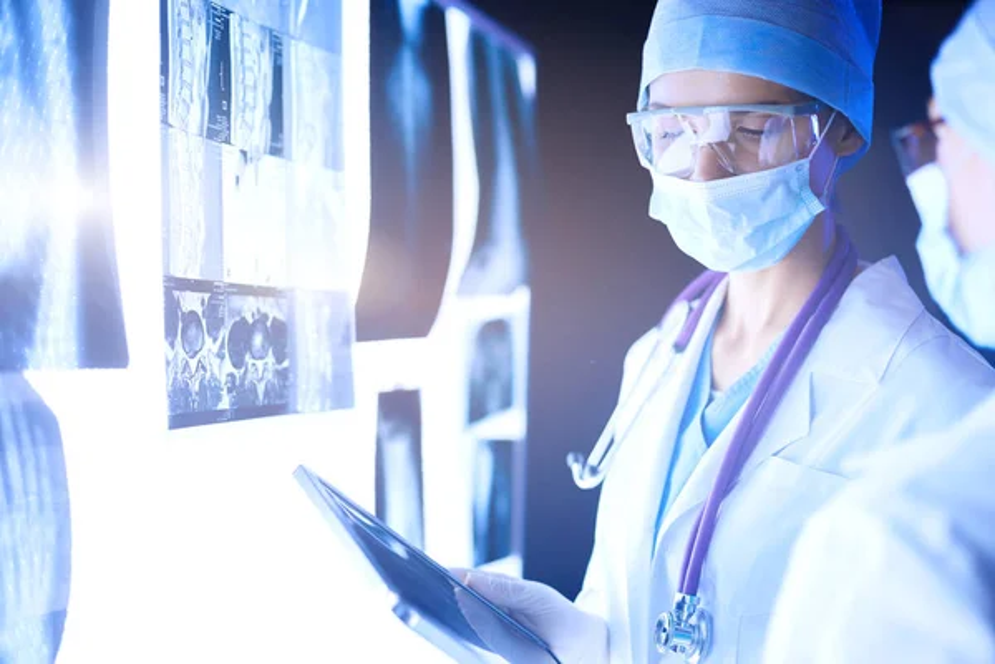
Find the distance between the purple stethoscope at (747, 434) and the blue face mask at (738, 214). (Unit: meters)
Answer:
0.21 m.
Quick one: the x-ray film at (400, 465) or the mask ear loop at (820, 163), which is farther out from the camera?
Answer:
The x-ray film.
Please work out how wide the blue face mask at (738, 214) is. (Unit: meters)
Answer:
0.16 m.
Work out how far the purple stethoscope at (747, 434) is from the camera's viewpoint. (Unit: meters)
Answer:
1.37 m.
